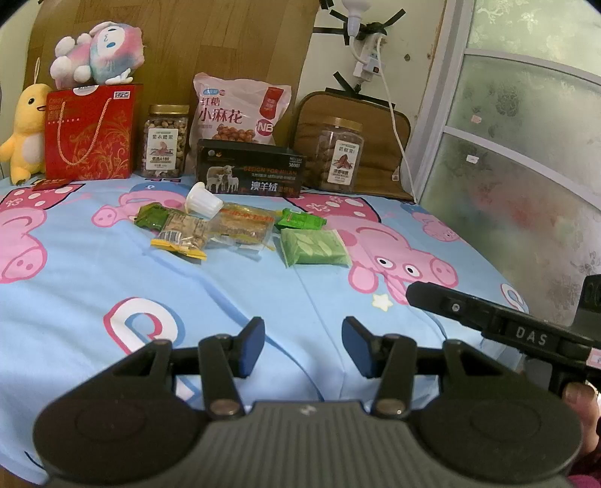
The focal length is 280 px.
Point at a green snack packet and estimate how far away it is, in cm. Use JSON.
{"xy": [303, 246], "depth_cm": 33.2}
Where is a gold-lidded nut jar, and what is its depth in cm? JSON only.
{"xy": [165, 126], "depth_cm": 46.3}
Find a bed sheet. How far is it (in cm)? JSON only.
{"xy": [86, 290], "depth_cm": 20.7}
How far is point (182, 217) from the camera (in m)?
0.324
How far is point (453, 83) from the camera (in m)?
0.630
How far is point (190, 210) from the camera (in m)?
0.370
